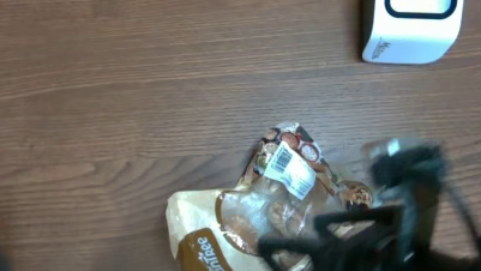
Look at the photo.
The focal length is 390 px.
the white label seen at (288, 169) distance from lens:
37.7 cm.
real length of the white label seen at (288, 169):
5.1 cm.
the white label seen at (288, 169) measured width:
3.0 cm.
